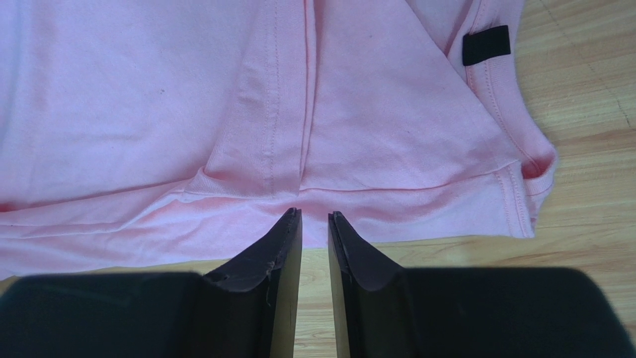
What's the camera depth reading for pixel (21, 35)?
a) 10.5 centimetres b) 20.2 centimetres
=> b
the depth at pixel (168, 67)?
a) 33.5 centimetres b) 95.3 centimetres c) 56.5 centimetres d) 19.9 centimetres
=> d
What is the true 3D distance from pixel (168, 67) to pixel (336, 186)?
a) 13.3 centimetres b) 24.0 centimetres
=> a
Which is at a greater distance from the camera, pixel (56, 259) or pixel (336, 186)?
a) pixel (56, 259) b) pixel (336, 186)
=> a
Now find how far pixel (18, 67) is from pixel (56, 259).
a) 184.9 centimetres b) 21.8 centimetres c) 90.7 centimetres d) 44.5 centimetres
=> b
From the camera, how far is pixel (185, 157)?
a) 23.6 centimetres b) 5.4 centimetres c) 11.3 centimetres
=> a
